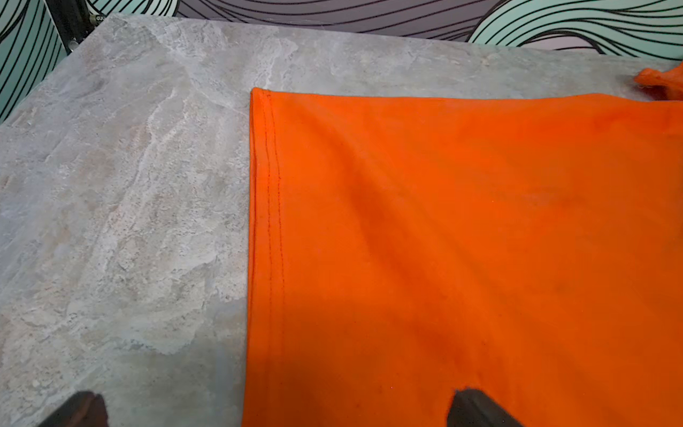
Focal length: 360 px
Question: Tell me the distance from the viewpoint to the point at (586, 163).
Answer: Roughly 30.1 centimetres

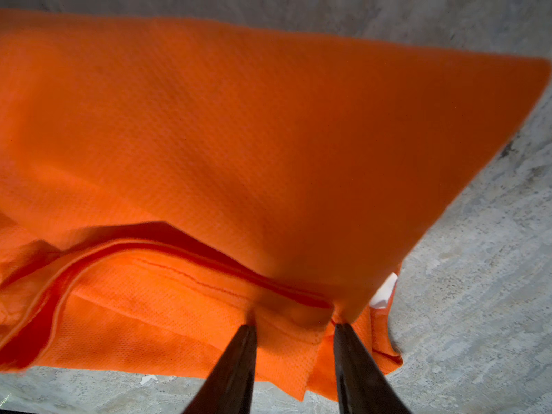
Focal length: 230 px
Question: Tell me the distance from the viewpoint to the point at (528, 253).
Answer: Roughly 10.8 centimetres

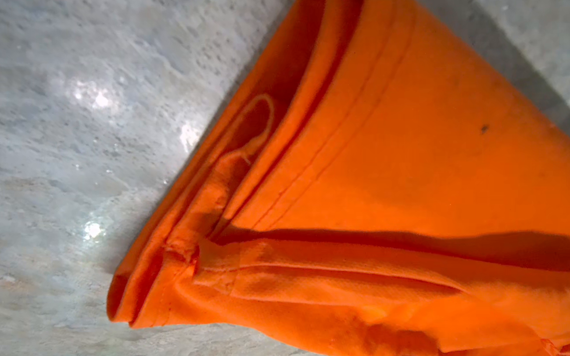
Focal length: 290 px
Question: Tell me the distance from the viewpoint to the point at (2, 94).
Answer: Roughly 7.8 centimetres

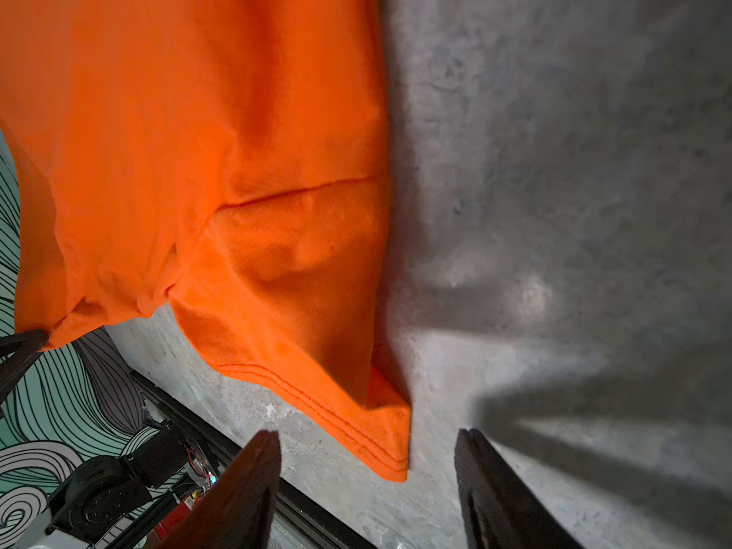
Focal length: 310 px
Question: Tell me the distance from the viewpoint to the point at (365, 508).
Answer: Roughly 17.6 centimetres

